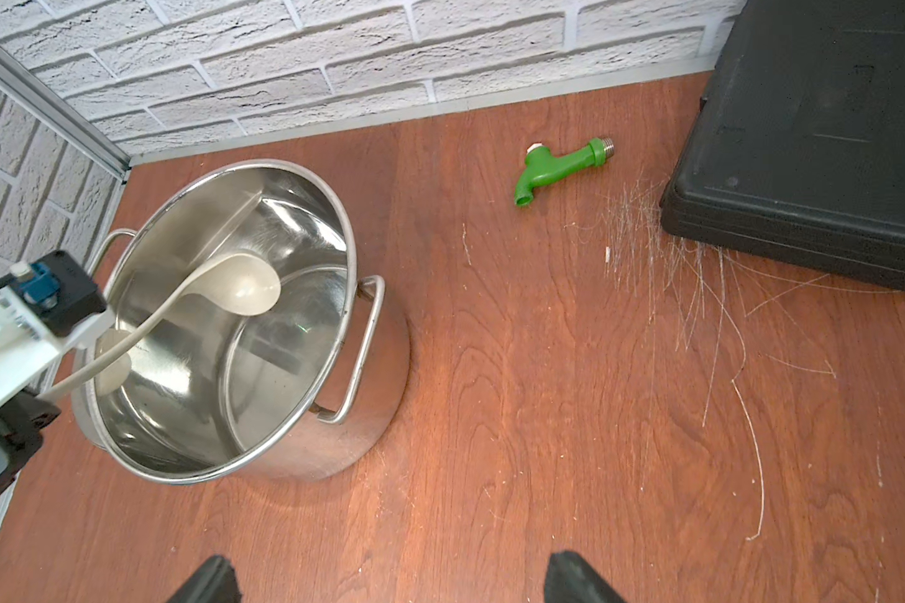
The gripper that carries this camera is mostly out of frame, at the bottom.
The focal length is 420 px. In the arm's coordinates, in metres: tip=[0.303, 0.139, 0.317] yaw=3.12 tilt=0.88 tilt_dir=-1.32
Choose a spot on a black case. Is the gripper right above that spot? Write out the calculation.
Black case: at (814, 178)
Where the gripper would land: (506, 536)
Gap right in the image ≈ 0.258 m
Gap up in the image ≈ 0.243 m
Image right, in the arm's axes = (cos(yaw), sin(yaw)) = (cos(3.12), sin(3.12)) = (-1.000, 0.022)
Image up, in the arm's axes = (-sin(yaw), cos(yaw)) = (-0.022, -1.000)
Move = gap right × image right + gap up × image up = 0.258 × (-1.000, 0.022) + 0.243 × (-0.022, -1.000) = (-0.263, -0.237) m
Goal = tip + move = (0.303, 0.139) + (-0.263, -0.237) = (0.040, -0.098) m
Distance to move = √((-0.263)² + (-0.237)²) = 0.354 m
Lined up (within 0.02 m)? 0.354 ≥ 0.02, so no
